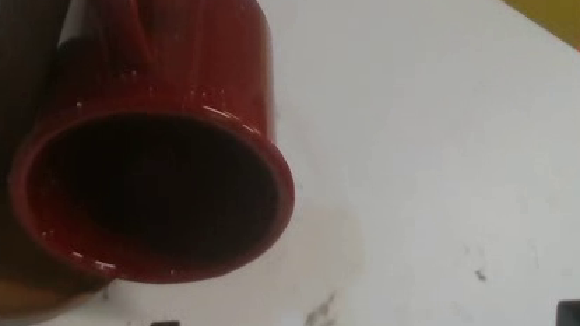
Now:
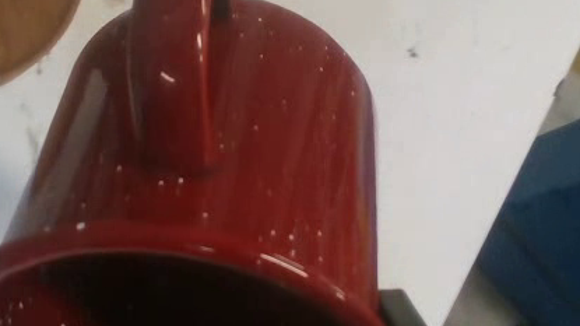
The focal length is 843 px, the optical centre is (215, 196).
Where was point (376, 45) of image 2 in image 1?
[442, 268]
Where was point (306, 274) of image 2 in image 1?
moved
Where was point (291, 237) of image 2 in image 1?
moved
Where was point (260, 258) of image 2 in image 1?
moved
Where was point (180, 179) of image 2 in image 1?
moved
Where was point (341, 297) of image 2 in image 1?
moved
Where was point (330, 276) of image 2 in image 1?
moved
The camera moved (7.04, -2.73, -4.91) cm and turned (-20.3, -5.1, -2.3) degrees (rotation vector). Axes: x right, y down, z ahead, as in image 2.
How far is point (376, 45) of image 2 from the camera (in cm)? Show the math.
Match in image 1: (442, 268)
Lens distortion: small
Without the rotation = (442, 268) rotated by (20.3, 5.1, 2.3) degrees = (537, -28)
Disparity in x = 537 - 376 = 161 px
Pixels from centre = 537 - 215 = 322 px
Depth = (focal length × move right - pixels from centre × move ahead) / disparity = (843 × 7.04 - 322 × (-4.91)) / 161 = (5934.72 - (-1581.02)) / 161 = 7515.74 / 161 = 46.7 cm
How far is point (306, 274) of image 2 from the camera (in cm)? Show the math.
Match in image 1: it moved, so can't triangulate
Depth by eye ≈ 13.7 cm
